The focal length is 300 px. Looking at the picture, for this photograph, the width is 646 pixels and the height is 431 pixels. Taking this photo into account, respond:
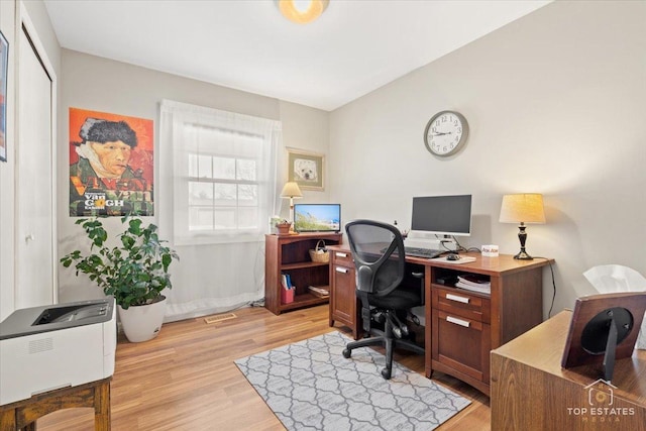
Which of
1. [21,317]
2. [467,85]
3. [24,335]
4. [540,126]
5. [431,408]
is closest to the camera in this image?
[24,335]

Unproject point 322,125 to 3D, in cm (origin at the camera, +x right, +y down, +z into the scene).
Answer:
(-1, -122, 406)

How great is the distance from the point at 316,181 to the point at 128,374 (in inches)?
109

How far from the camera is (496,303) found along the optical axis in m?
1.66

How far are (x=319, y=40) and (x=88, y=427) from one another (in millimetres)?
2948

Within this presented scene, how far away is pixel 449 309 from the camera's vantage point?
1.92 metres

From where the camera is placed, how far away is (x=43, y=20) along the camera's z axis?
2.04 meters

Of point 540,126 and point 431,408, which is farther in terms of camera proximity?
point 540,126

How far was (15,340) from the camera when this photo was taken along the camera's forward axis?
96 cm

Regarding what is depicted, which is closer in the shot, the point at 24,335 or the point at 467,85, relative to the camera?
the point at 24,335

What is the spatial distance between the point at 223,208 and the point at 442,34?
8.58 ft

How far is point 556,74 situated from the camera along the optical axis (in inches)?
79.3

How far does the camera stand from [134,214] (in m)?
2.85

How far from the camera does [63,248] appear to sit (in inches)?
100

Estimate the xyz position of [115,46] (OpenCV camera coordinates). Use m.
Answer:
(-1.77, -1.44, 2.55)

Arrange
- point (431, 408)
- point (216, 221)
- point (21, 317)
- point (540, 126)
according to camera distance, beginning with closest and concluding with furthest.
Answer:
point (21, 317), point (431, 408), point (540, 126), point (216, 221)

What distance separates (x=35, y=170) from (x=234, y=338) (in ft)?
6.13

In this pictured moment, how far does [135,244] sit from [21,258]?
4.32 ft

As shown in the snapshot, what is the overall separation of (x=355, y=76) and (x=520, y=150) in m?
1.71

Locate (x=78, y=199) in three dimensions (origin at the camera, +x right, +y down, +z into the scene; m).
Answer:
(-2.12, -0.14, 2.60)

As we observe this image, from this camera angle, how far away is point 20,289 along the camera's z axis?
1516mm

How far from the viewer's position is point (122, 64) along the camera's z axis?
2.80 metres

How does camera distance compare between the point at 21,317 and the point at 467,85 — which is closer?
the point at 21,317
